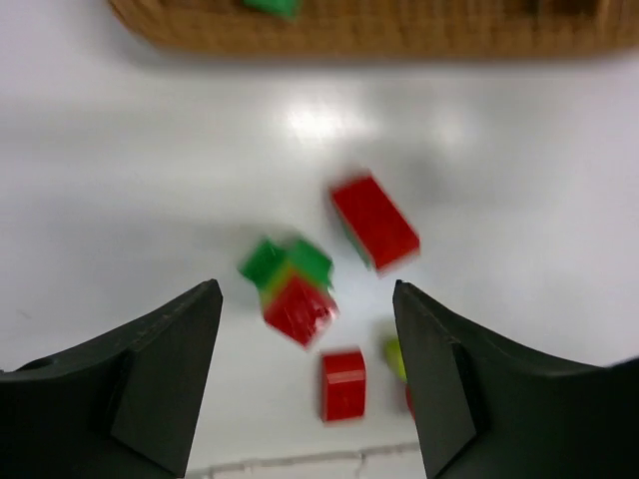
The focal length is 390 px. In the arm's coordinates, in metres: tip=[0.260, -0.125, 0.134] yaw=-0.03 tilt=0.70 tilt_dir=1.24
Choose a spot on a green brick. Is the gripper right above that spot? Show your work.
Green brick: at (267, 258)
Where the gripper would land: (267, 230)
Gap right in the image ~ -0.002 m
Gap up in the image ~ -0.018 m
Image right, in the arm's axes = (cos(yaw), sin(yaw)) = (cos(-0.03), sin(-0.03)) = (1.000, -0.030)
Image up, in the arm's axes = (-sin(yaw), cos(yaw)) = (0.030, 1.000)
Move = gap right * image right + gap up * image up = -0.002 * (1.000, -0.030) + (-0.018) * (0.030, 1.000) = (-0.003, -0.018) m
Goal = tip + move = (0.260, -0.125) + (-0.003, -0.018) = (0.257, -0.143) m
Distance to move = sqrt((-0.003)**2 + (-0.018)**2) = 0.018 m
Lined up (within 0.02 m)? 0.018 < 0.02, so yes
